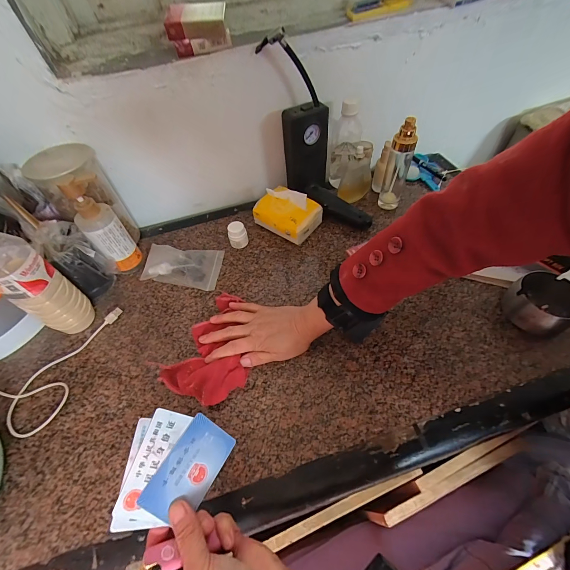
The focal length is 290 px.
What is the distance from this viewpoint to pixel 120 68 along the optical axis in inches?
17.74

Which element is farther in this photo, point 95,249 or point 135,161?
point 135,161

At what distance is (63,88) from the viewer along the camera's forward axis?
1.447 feet

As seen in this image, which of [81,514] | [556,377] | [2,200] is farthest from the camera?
[2,200]

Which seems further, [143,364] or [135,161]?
[135,161]

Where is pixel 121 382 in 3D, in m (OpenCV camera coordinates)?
(-0.245, 0.147, 0.429)

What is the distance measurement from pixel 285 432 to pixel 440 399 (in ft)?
0.69

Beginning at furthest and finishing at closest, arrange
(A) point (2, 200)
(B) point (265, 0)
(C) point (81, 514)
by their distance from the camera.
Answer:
(B) point (265, 0) → (A) point (2, 200) → (C) point (81, 514)

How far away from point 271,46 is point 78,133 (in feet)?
1.17

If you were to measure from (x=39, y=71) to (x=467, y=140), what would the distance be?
93.5 centimetres

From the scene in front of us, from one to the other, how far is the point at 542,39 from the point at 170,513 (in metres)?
1.01

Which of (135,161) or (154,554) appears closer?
(154,554)

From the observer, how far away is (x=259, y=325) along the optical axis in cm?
43.3

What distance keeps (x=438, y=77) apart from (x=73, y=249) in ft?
2.63

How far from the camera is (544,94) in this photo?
699 mm

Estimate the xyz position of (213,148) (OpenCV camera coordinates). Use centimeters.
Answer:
(-14.7, -27.8, 58.5)

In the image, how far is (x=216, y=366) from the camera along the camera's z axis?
40.2 centimetres

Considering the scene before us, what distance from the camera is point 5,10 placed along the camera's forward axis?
0.37 meters

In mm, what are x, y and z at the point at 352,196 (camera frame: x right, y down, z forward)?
(147, -192, 623)

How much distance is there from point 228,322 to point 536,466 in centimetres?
74.2

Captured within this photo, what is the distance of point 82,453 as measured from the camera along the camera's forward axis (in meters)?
0.38

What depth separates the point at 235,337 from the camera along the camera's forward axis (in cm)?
43.2

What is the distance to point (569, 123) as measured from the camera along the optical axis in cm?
19.8
